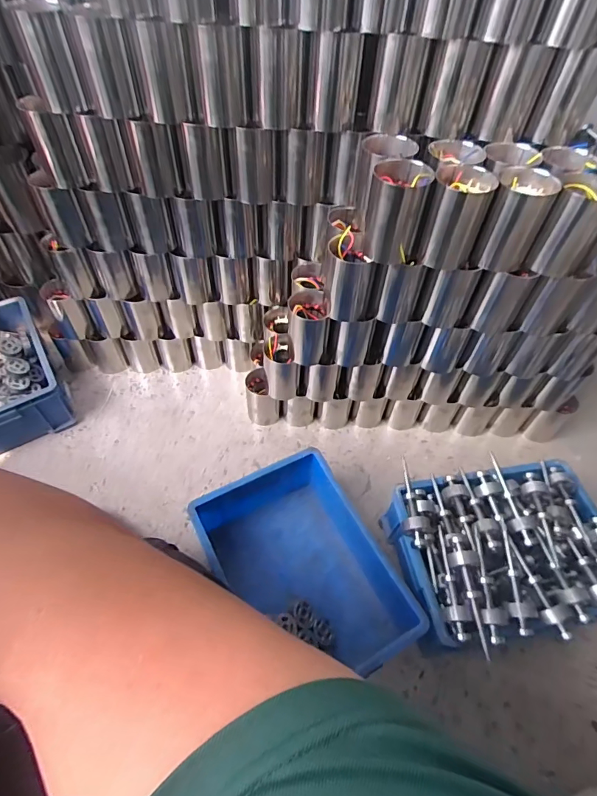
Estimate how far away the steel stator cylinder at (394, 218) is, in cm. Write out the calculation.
Endpoints: (409, 159), (375, 263)
Actual span ≈ 18.1 cm
Span in pixels = sqrt((409 - 375)^2 + (263 - 159)^2) = 109 px
Focal length ≈ 420 px
Depth = focal length * actual span / span in pixels = 420 * 18.1 / 109 = 69.7 cm
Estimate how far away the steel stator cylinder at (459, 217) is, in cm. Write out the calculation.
Endpoints: (469, 165), (451, 270)
Actual span ≈ 17.8 cm
Span in pixels = sqrt((469 - 451)^2 + (270 - 165)^2) = 107 px
Depth = focal length * actual span / span in pixels = 420 * 17.8 / 107 = 69.9 cm
